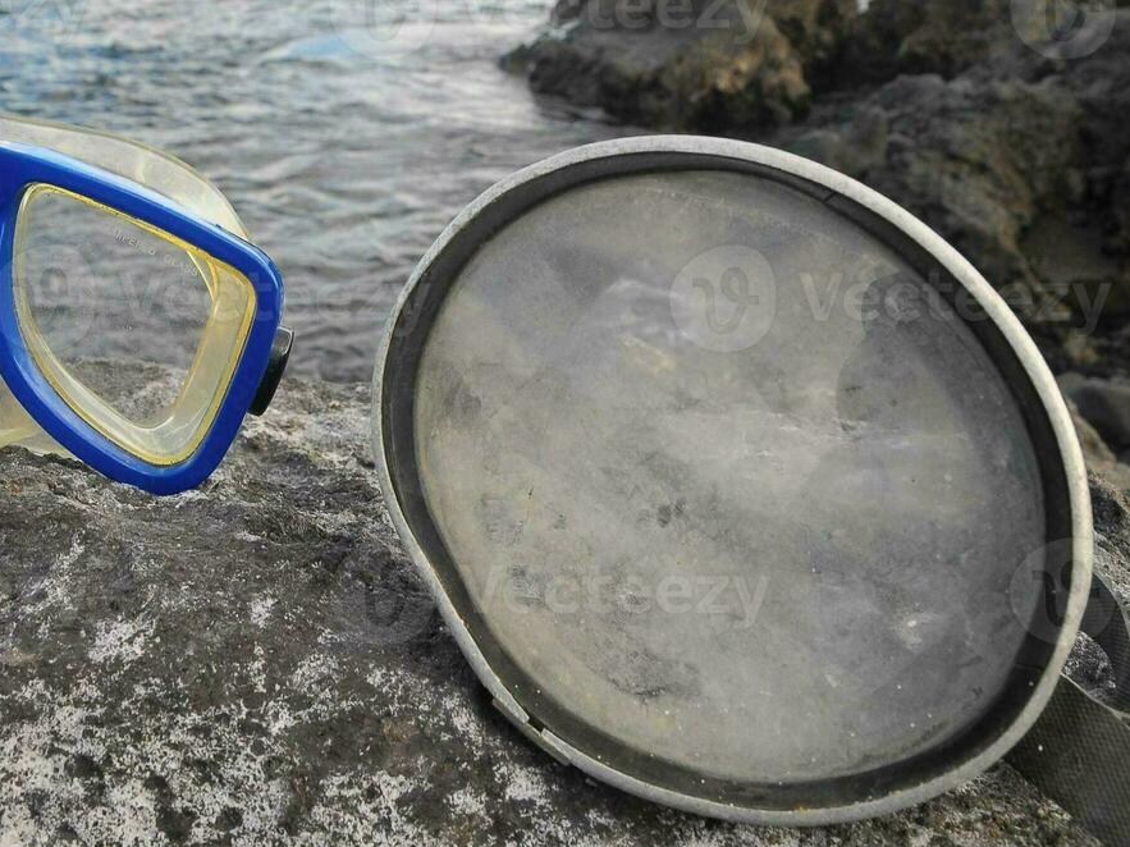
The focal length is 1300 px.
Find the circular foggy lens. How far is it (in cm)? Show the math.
Position in the image: (730, 479)
Opposite edges: (447, 236), (1019, 728)
Size in the image = √((1019 − 447)² + (728 − 236)²) = 754 px
Physical size ≈ 17.6 cm
Depth = focal length × physical size ÷ size in the image = 1300 × 17.6 ÷ 754 = 30.3 cm
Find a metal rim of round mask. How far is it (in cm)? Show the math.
Position in the image: (640, 759)
Opposite edges: (430, 255), (1037, 713)
Size in the image = √((1037 − 430)² + (713 − 255)²) = 760 px
Physical size ≈ 17.0 cm
Depth = focal length × physical size ÷ size in the image = 1300 × 17.0 ÷ 760 = 29.1 cm
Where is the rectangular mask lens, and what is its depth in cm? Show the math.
Position in the image: (128, 320)
Opposite edges: (26, 192), (209, 426)
Size in the image = √((209 − 26)² + (426 − 192)²) = 297 px
Physical size ≈ 8.8 cm
Depth = focal length × physical size ÷ size in the image = 1300 × 8.8 ÷ 297 = 38.5 cm
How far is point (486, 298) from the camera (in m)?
0.317
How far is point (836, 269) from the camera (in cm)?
29.6
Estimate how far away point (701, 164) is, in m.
0.299
